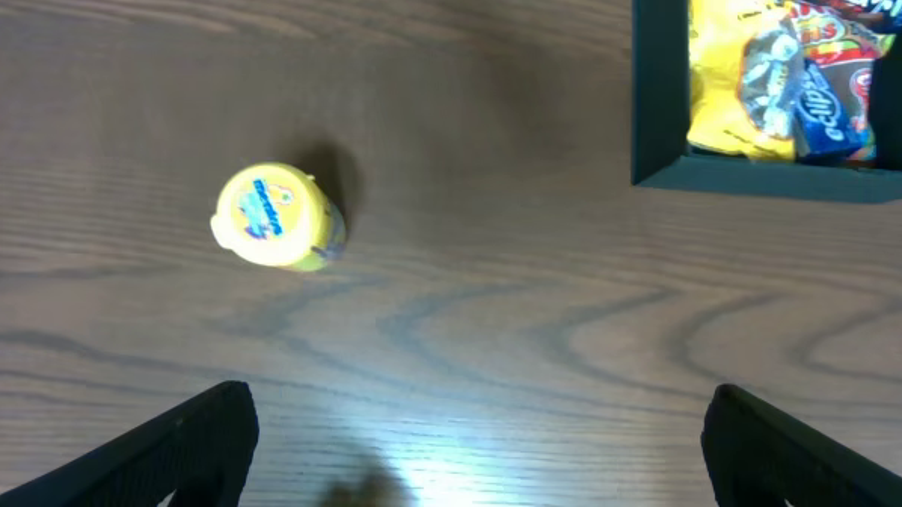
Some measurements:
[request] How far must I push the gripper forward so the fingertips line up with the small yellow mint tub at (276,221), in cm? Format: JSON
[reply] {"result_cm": 16.6}
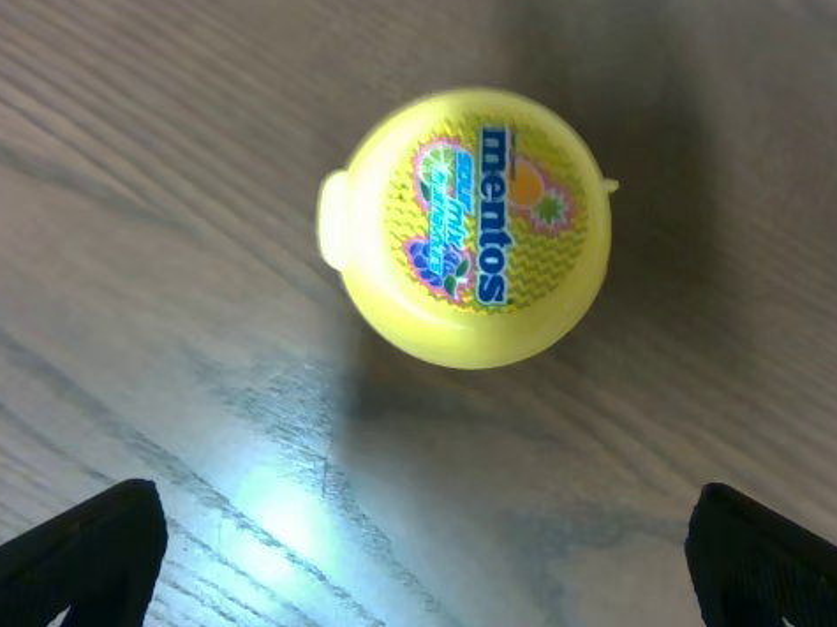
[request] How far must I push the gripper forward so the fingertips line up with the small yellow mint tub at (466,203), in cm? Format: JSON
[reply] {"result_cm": 3.3}
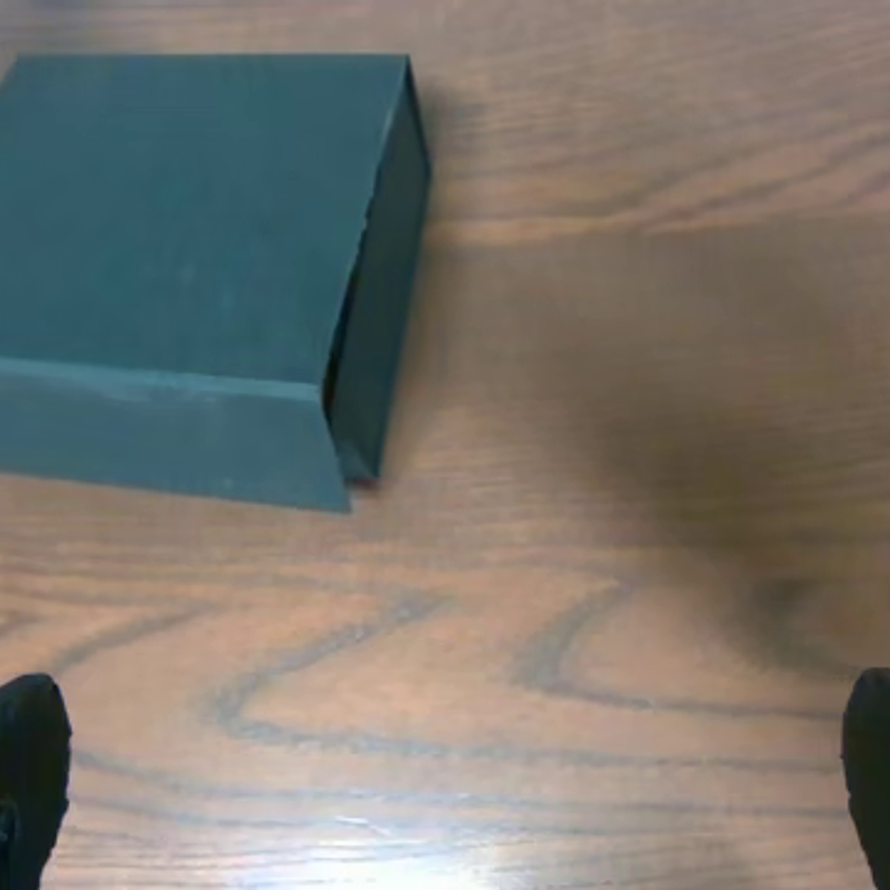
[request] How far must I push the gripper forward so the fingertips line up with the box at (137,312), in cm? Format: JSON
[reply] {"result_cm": 23.3}
